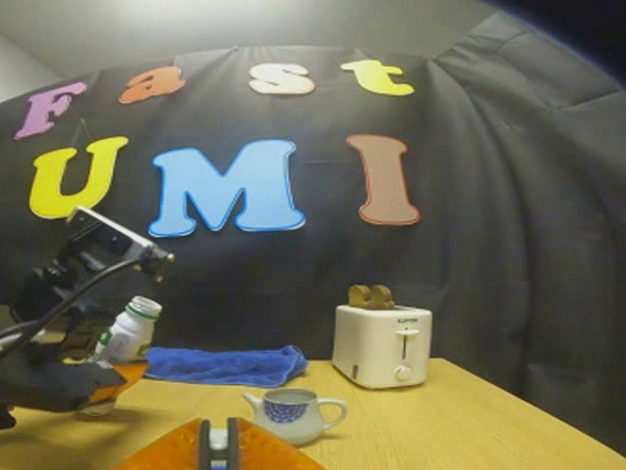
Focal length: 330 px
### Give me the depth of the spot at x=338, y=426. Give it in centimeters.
34.9 centimeters

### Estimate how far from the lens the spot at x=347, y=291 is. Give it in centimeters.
73.8 centimeters

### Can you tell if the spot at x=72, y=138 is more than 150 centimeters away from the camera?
nope

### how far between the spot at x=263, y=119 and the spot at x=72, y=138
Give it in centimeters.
57.4 centimeters

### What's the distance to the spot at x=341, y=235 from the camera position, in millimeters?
763 millimeters

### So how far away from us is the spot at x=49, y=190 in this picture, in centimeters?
68.1 centimeters

